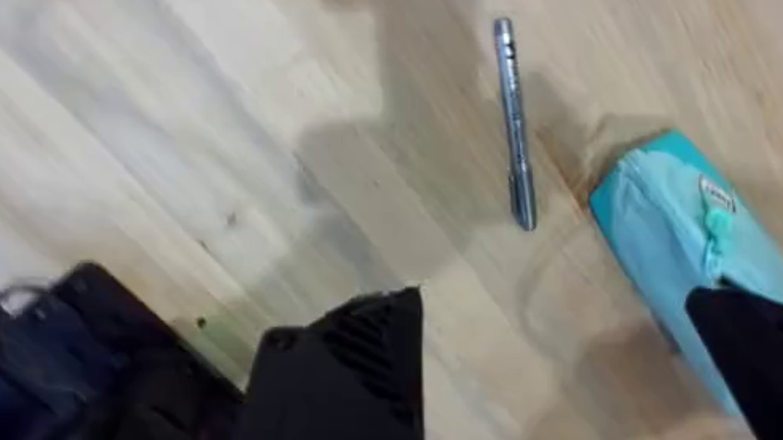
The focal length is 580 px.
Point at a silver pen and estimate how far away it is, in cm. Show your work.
Pixel: (520, 171)
Endpoints: (504, 17), (526, 230)
Apparent size = sqrt((526 - 504)**2 + (230 - 17)**2) = 214 px
Real size ~ 14.2 cm
Depth = focal length * real size / apparent size = 580 * 14.2 / 214 = 38.5 cm
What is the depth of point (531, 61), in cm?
37.9
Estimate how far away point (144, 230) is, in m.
0.385
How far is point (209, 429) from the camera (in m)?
0.405
